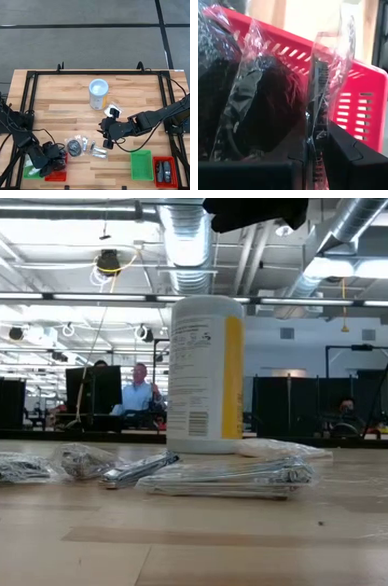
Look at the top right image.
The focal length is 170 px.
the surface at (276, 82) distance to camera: 12.0 cm
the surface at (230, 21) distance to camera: 10.4 cm
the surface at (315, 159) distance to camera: 7.9 cm
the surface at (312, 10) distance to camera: 18.9 cm
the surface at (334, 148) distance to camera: 7.7 cm
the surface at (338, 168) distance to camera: 7.1 cm
